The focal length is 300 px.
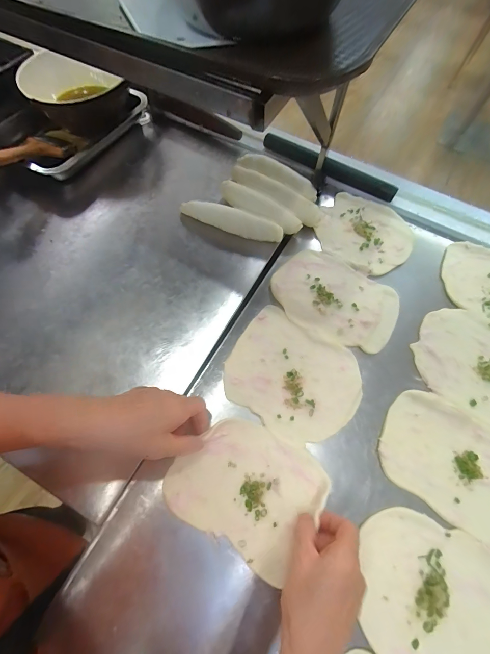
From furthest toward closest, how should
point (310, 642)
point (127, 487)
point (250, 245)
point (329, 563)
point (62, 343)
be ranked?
point (250, 245)
point (62, 343)
point (127, 487)
point (329, 563)
point (310, 642)

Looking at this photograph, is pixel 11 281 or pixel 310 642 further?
pixel 11 281

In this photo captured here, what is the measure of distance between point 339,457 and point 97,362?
0.32m

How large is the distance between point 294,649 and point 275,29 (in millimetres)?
459

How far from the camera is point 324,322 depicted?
16.39 inches

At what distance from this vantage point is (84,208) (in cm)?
49.4

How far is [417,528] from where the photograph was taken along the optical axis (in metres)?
0.32

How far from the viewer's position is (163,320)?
1.370 feet

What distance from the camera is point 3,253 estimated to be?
1.447 ft

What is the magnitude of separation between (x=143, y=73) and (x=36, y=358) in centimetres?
33.6

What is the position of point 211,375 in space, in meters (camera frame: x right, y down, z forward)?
(-0.043, 0.061, 0.385)

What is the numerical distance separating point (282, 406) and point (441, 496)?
197 millimetres

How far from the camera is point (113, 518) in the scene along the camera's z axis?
31.7cm

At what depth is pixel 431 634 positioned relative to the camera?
0.28m

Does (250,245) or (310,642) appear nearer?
(310,642)

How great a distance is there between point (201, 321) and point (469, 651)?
16.99 inches

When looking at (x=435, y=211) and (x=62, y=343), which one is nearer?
(x=62, y=343)

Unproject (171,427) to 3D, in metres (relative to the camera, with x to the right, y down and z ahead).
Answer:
(-0.072, 0.099, 0.297)

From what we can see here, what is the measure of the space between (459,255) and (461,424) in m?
0.27

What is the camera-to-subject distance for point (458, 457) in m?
0.35

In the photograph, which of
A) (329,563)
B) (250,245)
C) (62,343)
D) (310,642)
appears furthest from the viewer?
(250,245)

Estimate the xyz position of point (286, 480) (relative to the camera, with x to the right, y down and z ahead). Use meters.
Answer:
(0.045, 0.168, 0.330)

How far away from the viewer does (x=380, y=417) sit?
0.37 metres
